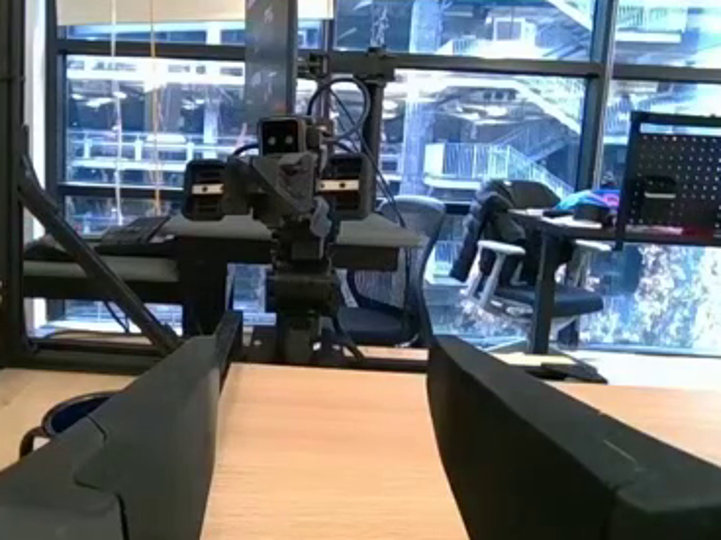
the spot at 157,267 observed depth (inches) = 44
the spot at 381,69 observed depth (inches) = 56
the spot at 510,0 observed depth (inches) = 138
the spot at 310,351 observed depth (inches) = 30
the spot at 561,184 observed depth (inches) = 148
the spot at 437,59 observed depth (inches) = 140
